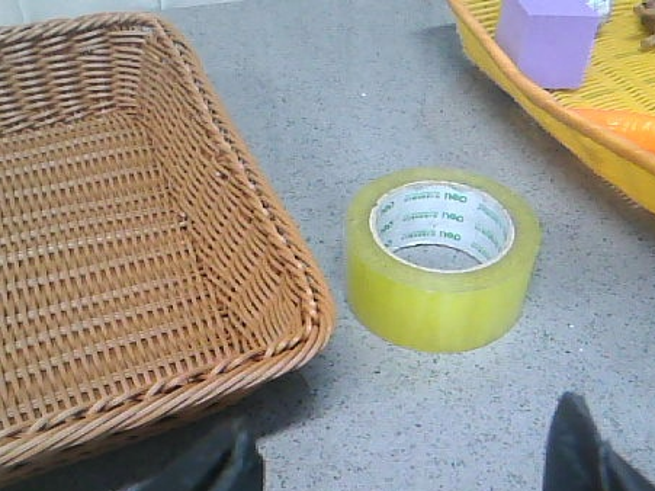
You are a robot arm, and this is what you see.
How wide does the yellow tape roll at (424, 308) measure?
around 10.1 centimeters
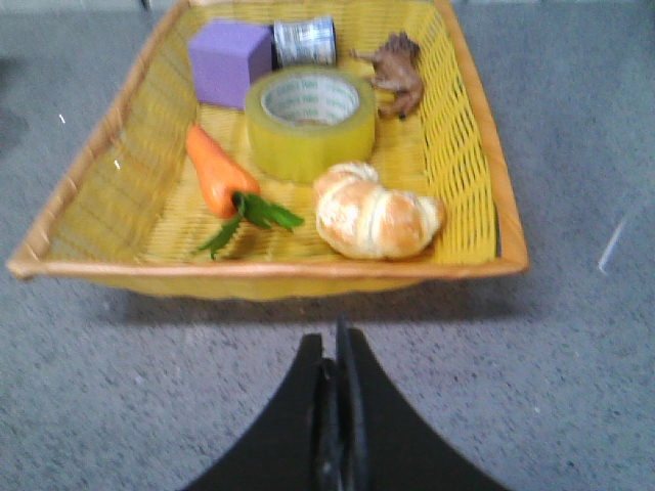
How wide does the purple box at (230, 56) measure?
around 8.2 centimeters
